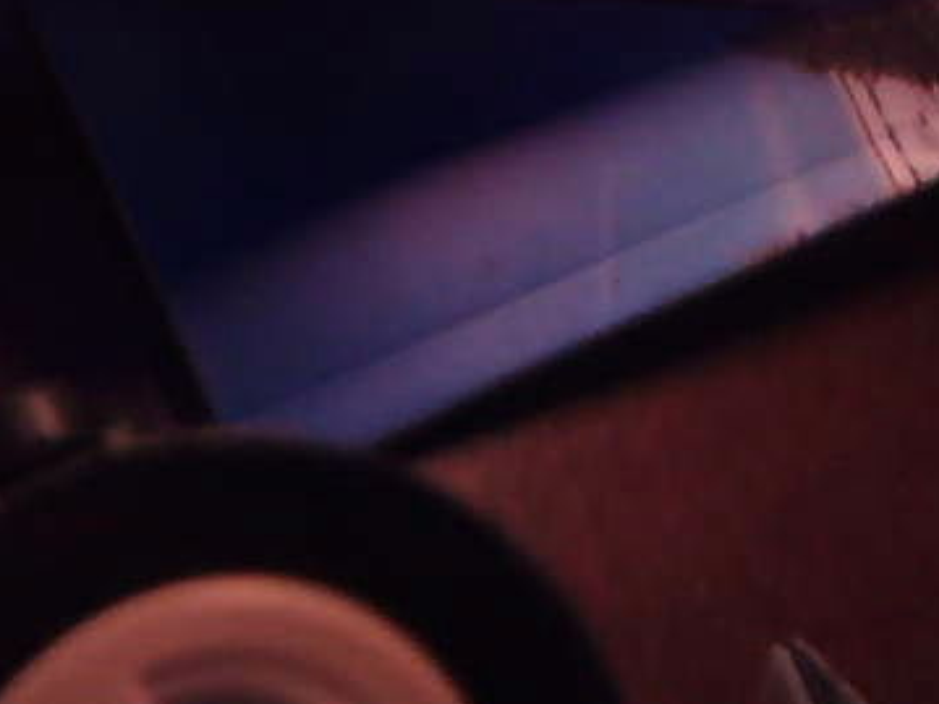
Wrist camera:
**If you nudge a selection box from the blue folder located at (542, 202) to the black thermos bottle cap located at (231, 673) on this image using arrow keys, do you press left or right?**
left

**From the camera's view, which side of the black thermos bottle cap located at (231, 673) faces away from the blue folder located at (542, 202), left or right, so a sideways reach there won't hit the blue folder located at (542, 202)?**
left

